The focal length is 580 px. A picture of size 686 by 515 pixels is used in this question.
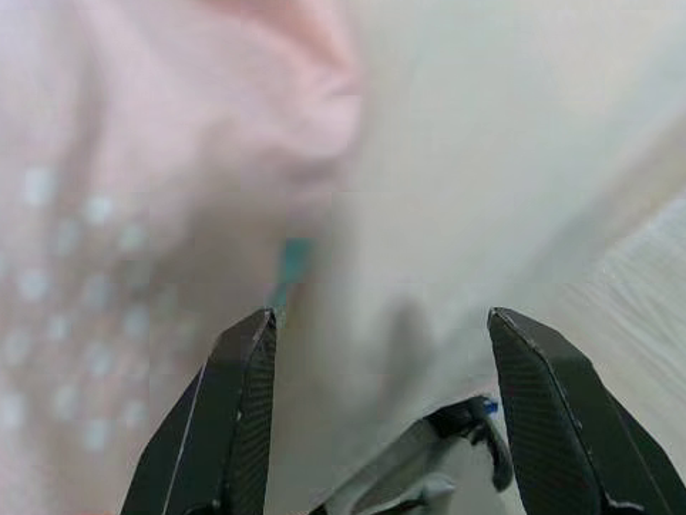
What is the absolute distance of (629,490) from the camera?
2.70 inches

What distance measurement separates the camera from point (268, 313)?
0.111m

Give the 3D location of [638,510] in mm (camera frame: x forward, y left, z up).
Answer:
(67, -34, -29)

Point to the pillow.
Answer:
[63,131]

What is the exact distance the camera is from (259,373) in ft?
0.297

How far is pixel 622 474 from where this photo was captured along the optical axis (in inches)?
2.76

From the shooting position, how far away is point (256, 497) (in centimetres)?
8.4

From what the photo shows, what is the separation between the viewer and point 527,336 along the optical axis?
0.095 meters

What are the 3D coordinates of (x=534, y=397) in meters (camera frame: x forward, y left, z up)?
(0.088, -0.029, -0.021)

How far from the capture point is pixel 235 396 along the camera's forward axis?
8.0cm

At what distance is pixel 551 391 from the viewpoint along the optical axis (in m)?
0.083
